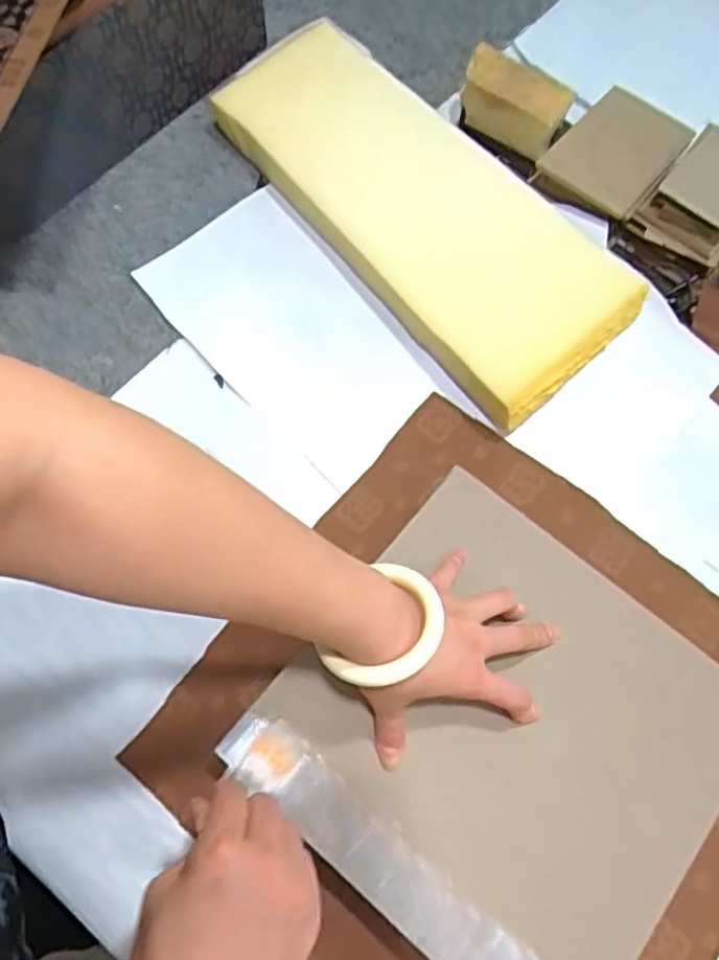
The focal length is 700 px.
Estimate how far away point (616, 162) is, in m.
0.685
